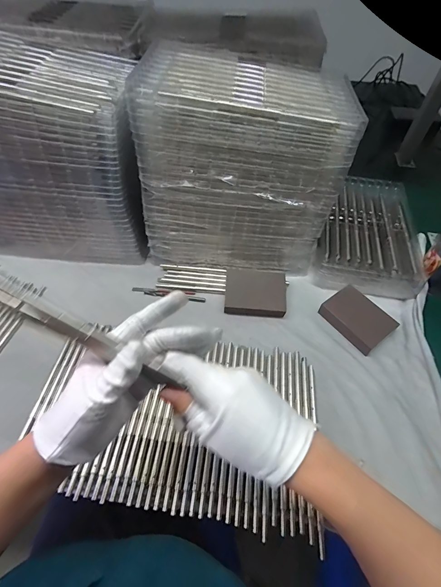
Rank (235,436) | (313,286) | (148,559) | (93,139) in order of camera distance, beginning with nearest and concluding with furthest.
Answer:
(235,436) < (148,559) < (93,139) < (313,286)

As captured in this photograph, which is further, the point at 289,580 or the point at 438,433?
the point at 289,580

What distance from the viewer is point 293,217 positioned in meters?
0.457

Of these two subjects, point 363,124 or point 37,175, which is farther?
point 37,175

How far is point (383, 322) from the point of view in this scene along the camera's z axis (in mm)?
448

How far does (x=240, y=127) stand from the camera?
36.4 centimetres

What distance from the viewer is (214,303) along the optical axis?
20.20 inches

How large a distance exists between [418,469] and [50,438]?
1.312 ft

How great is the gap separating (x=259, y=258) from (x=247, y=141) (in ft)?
0.668

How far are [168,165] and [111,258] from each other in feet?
0.726

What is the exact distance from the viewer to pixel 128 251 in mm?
540

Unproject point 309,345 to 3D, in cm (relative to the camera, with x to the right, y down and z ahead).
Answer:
(13.4, 7.9, 46.4)

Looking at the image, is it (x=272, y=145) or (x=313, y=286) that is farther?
(x=313, y=286)

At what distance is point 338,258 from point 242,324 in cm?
20.1

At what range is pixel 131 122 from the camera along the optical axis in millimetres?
376

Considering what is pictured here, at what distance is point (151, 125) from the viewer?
383mm

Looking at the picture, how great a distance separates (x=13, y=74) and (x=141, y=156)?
18.5cm

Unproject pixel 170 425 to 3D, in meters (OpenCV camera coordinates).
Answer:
(-0.064, 0.167, 0.388)

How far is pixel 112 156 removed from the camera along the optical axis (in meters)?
0.410

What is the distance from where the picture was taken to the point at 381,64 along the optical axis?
90.6 centimetres

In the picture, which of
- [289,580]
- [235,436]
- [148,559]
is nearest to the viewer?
[235,436]

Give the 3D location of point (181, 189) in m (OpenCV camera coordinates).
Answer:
(-0.056, -0.148, 0.436)

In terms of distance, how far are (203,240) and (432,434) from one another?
16.22 inches
